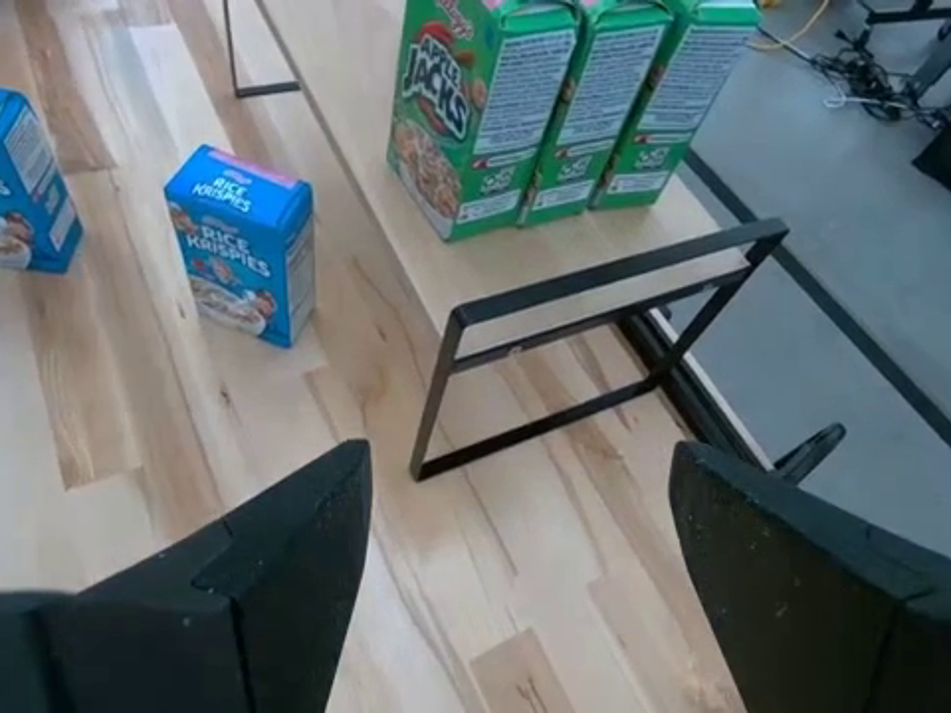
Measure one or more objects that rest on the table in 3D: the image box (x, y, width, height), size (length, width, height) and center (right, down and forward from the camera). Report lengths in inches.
blue cereal box: [166, 145, 149, 202], [3.1, 1.6, 4.8], [-5.6, -2.3, 16.0] in

